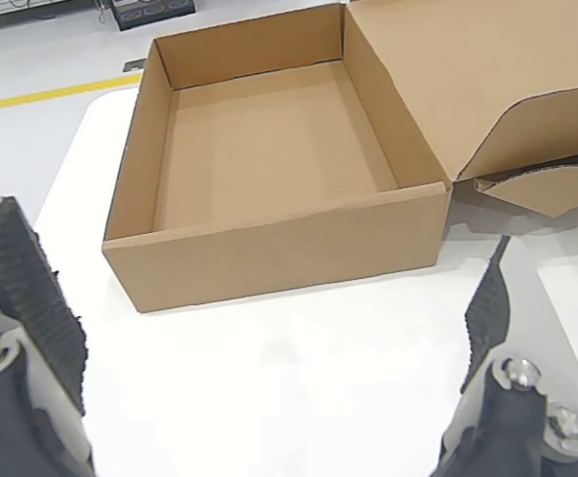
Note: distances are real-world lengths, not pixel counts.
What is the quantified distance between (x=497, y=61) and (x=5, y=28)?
11.270 feet

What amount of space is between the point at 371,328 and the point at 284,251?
0.072 m

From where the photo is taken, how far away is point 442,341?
279 mm

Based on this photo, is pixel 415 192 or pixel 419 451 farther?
pixel 415 192

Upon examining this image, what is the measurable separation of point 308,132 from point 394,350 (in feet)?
0.763

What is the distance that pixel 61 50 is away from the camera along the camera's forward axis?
2.481 meters

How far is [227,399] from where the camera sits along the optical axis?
269 mm

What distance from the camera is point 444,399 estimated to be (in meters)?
0.257

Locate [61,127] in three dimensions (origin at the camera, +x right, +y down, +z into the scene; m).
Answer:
(-0.972, -0.475, 1.909)

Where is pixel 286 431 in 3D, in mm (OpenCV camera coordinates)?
(-2, 104, 254)

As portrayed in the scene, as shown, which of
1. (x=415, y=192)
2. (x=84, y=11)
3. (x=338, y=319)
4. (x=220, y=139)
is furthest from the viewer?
(x=84, y=11)

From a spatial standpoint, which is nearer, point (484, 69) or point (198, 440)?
point (198, 440)

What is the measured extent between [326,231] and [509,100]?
0.165 metres

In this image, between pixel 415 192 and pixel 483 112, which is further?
pixel 483 112

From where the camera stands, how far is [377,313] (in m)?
0.297

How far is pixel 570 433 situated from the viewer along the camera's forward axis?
0.085 metres

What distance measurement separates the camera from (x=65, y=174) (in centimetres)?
44.6

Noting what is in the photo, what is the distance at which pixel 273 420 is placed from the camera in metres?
0.258

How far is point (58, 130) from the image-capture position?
190.0cm

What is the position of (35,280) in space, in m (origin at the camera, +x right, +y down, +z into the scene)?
(-0.054, 0.009, 0.096)

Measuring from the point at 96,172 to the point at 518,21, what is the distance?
40.2cm

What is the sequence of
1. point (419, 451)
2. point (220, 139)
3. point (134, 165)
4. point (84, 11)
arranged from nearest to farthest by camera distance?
point (419, 451), point (134, 165), point (220, 139), point (84, 11)

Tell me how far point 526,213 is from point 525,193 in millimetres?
73
